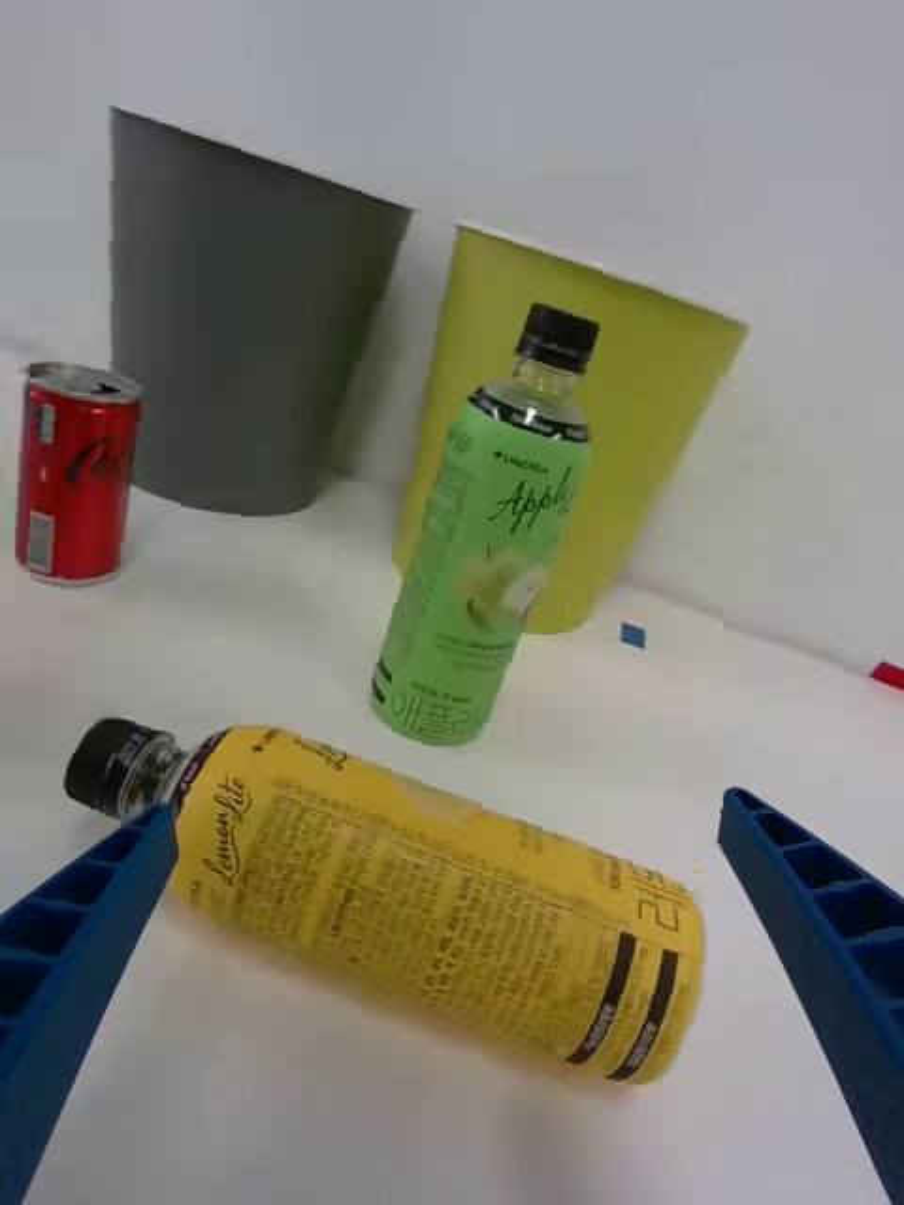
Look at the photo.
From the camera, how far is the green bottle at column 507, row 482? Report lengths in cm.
30.4 centimeters.
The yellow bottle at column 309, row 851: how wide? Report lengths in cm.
My estimate is 6.2 centimeters.
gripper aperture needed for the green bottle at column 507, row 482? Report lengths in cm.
Something like 5.9 centimeters.
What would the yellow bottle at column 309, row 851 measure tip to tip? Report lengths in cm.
It measures roughly 20.5 centimeters.
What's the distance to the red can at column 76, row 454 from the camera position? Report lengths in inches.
14.1 inches, roughly.
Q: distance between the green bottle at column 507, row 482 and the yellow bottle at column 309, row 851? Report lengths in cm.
Around 16.4 centimeters.
